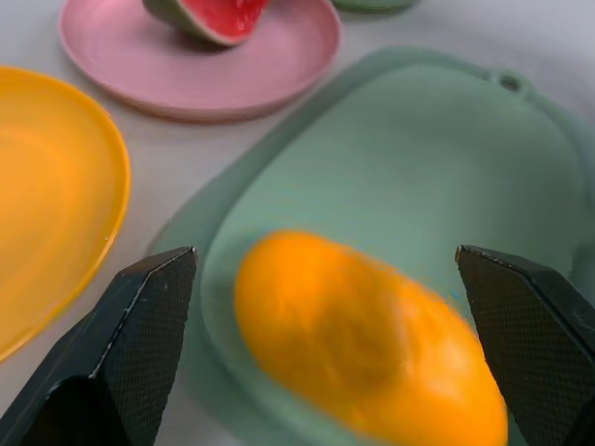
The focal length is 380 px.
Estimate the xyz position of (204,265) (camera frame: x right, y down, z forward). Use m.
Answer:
(-0.044, 0.020, 0.180)

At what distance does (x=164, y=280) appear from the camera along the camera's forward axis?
0.080 m

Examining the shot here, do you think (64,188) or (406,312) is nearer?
(406,312)

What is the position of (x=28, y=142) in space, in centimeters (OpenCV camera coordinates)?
(-15.2, -4.5, 21.2)

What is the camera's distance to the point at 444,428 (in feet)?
0.398

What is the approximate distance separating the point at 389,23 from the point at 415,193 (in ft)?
0.612

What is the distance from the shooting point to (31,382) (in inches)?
2.18

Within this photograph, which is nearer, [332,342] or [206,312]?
[332,342]

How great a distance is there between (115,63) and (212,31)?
68 mm

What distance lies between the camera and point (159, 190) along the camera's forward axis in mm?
206

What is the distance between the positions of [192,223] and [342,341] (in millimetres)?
104

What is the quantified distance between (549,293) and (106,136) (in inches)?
8.54

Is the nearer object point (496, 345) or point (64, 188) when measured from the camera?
point (496, 345)

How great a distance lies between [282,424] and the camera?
0.147 metres

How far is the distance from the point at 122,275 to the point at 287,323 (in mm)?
71

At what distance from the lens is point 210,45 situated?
0.917 feet

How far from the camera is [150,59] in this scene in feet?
0.850

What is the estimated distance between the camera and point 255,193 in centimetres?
20.7

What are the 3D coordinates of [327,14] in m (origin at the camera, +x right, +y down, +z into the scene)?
(0.023, -0.164, 0.299)

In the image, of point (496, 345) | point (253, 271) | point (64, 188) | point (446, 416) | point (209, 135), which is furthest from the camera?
point (209, 135)

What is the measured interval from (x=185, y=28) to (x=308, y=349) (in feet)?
0.755

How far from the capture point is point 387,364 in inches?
4.91

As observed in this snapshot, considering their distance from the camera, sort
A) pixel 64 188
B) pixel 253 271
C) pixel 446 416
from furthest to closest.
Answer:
pixel 64 188
pixel 253 271
pixel 446 416
